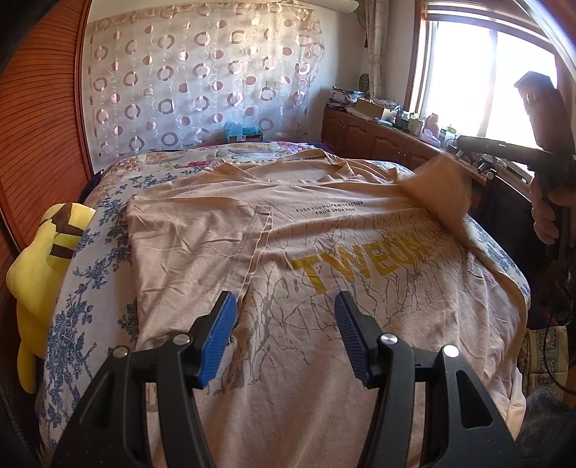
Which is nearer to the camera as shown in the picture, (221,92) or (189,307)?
(189,307)

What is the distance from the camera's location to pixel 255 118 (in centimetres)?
187.5

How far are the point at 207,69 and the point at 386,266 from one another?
2.071 metres

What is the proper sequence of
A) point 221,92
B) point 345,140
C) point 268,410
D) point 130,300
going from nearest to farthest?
point 268,410
point 130,300
point 221,92
point 345,140

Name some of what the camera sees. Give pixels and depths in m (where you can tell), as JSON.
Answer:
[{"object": "yellow lettering", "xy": [364, 263], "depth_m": 0.218}, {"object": "floral bedspread", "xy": [97, 288]}]

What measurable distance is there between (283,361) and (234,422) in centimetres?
5.7

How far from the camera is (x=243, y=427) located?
97 mm

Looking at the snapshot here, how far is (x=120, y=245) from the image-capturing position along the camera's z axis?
0.679 feet

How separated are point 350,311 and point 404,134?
1.662 metres

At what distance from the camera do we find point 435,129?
48.87 inches

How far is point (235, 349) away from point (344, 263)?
5.15 inches

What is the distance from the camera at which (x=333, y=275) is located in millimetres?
201

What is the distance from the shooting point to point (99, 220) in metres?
0.236

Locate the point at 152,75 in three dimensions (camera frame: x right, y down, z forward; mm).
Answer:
(-1138, -1389, 1219)

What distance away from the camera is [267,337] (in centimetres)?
15.3

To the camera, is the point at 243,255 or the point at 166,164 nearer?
the point at 243,255

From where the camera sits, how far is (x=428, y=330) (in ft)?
0.511

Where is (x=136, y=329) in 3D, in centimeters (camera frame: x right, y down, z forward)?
(-12.3, 7.4, 14.1)
